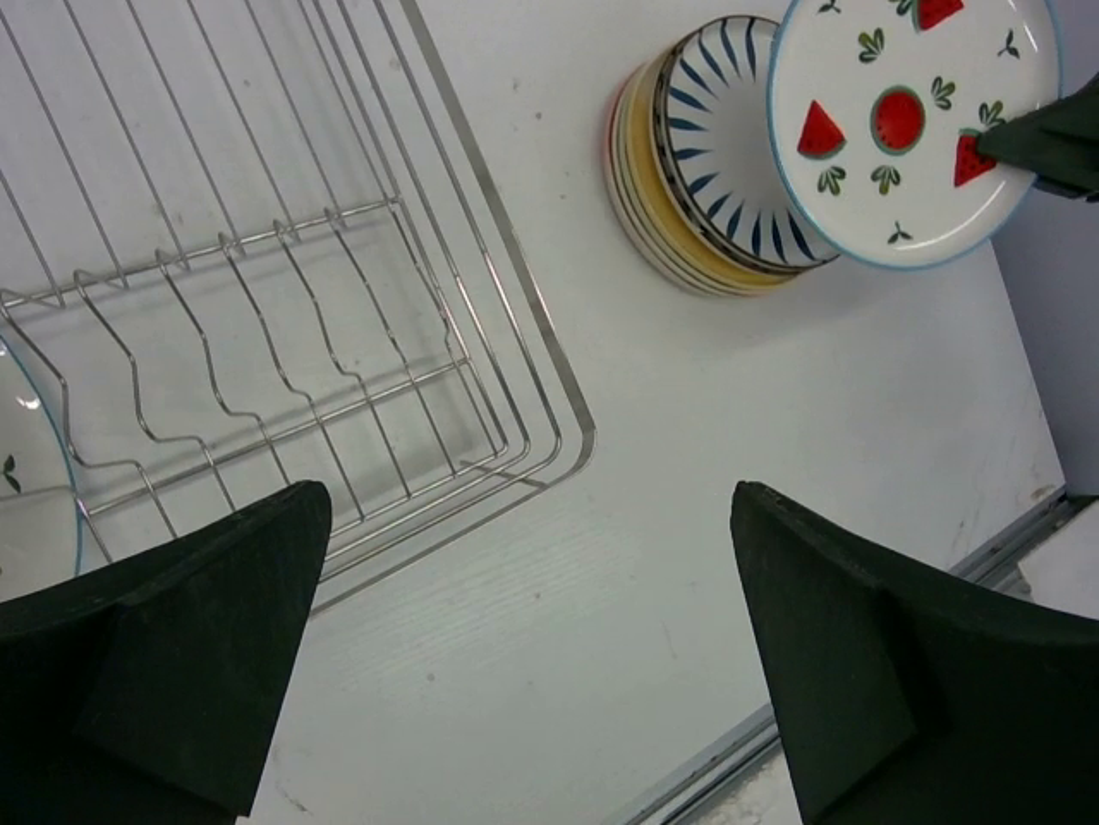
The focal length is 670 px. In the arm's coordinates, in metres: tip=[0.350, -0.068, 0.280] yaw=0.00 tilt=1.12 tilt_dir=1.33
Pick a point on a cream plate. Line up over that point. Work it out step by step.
Cream plate: at (40, 528)
Going straight down, the gripper lands at: (332, 523)
Gap right in the image ~ -0.131 m
Gap up in the image ~ -0.005 m
Image right, in the arm's axes = (cos(yaw), sin(yaw)) = (cos(0.00), sin(0.00)) = (1.000, 0.000)
Image up, in the arm's axes = (-sin(yaw), cos(yaw)) = (0.000, 1.000)
Move = gap right * image right + gap up * image up = -0.131 * (1.000, 0.000) + (-0.005) * (0.000, 1.000) = (-0.131, -0.005) m
Goal = tip + move = (0.350, -0.068) + (-0.131, -0.005) = (0.219, -0.073) m
Length of the move = sqrt((-0.131)**2 + (-0.005)**2) = 0.131 m
Lined up already (within 0.02 m)? 0.131 >= 0.02, so no
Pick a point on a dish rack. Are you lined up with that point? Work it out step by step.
Dish rack: at (299, 296)
Going straight down, the gripper lands at: (332, 523)
Gap right in the image ~ -0.027 m
Gap up in the image ~ 0.134 m
Image right, in the arm's axes = (cos(yaw), sin(yaw)) = (cos(0.00), sin(0.00)) = (1.000, 0.000)
Image up, in the arm's axes = (-sin(yaw), cos(yaw)) = (0.000, 1.000)
Move = gap right * image right + gap up * image up = -0.027 * (1.000, 0.000) + 0.134 * (0.000, 1.000) = (-0.027, 0.134) m
Goal = tip + move = (0.350, -0.068) + (-0.027, 0.134) = (0.323, 0.066) m
Length of the move = sqrt((-0.027)**2 + 0.134**2) = 0.137 m
Lined up (within 0.02 m)? 0.137 >= 0.02, so no
